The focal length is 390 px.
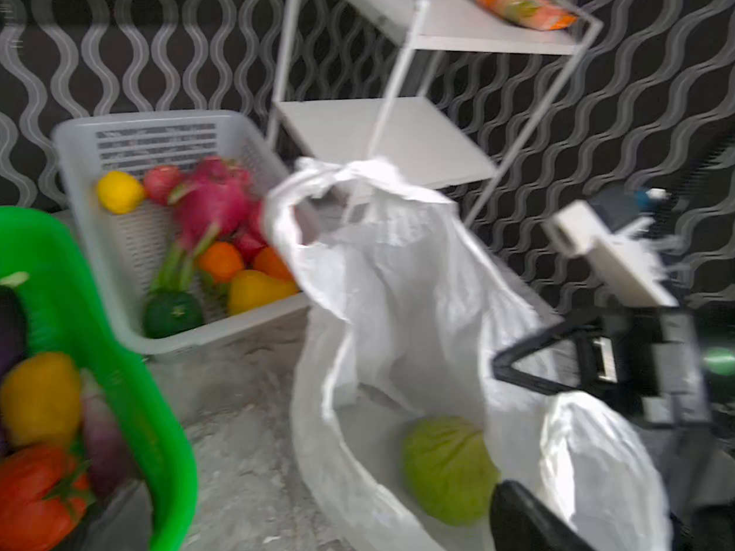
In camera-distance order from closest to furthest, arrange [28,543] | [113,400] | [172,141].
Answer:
[28,543] < [113,400] < [172,141]

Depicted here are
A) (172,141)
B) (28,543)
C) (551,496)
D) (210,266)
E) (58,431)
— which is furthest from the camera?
(172,141)

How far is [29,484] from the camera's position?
0.265 meters

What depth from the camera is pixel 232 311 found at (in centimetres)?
43.5

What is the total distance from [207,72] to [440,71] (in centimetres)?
46.3

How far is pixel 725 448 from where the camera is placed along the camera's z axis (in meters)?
0.660

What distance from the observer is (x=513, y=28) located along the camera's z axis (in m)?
0.463

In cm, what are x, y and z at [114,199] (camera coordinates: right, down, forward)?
(-34.1, -9.6, 49.4)

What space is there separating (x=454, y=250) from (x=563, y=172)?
0.484 meters

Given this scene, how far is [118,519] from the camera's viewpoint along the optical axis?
70 mm

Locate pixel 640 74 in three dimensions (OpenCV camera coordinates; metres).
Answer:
(0.370, -0.258, 0.594)

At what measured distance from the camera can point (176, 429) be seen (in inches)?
12.04

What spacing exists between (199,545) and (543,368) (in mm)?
330

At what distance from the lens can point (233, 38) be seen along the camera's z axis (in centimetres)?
55.1

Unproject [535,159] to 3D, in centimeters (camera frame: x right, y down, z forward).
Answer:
(28.8, -18.9, 73.3)

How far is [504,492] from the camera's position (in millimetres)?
89

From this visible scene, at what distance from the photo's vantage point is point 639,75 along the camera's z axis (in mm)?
595

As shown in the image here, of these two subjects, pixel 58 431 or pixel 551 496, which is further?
pixel 58 431

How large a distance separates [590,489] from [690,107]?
53.6 cm

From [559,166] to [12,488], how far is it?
2.616 ft

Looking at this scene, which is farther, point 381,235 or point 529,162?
point 529,162

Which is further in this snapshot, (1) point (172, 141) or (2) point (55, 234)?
(1) point (172, 141)

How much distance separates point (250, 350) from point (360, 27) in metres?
0.556
